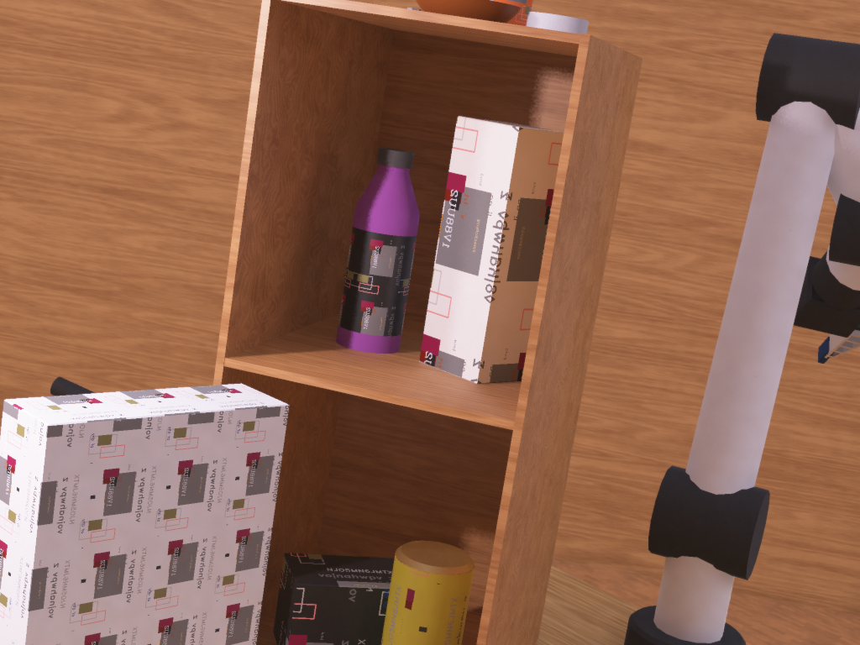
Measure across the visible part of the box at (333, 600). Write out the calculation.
Physical size ~ 9.8 cm
Edge pixels: (278, 598), (386, 603)
Apparent size = sqrt((386 - 278)**2 + (603 - 598)**2) = 108 px
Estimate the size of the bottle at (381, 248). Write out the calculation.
Physical size ~ 16.7 cm
Edge pixels: (366, 351), (396, 149)
Apparent size = sqrt((396 - 366)**2 + (351 - 149)**2) = 204 px
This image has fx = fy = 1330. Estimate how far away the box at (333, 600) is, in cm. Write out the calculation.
Depth = focal length * physical size / apparent size = 1330 * 9.8 / 108 = 120.7 cm
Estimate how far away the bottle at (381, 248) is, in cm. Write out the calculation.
Depth = focal length * physical size / apparent size = 1330 * 16.7 / 204 = 108.9 cm
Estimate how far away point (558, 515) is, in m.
1.243
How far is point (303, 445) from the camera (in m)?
1.225
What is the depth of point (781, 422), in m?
3.616
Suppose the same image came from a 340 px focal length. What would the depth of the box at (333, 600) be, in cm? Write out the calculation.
Depth = focal length * physical size / apparent size = 340 * 9.8 / 108 = 30.9 cm
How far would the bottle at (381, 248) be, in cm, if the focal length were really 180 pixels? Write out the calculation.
Depth = focal length * physical size / apparent size = 180 * 16.7 / 204 = 14.7 cm
